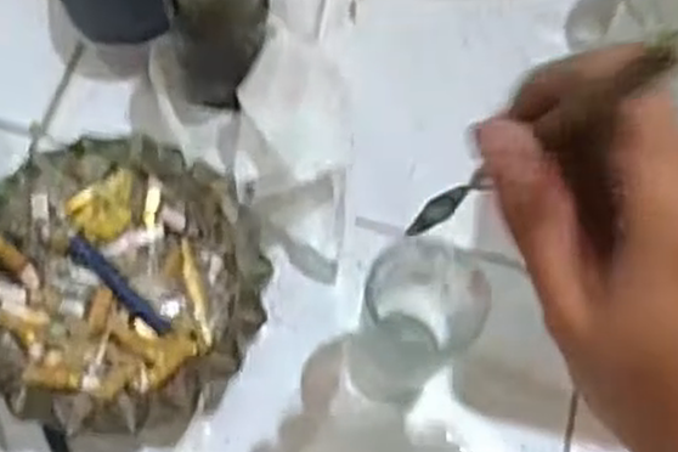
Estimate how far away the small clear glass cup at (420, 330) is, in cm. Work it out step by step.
Edges: (409, 237), (409, 403)
Real span: about 7.6 cm
Apparent span = 403 - 237 = 166 px
Focal length: about 960 px
Distance from the camera = focal length * real span / apparent span = 960 * 7.6 / 166 = 44.0 cm
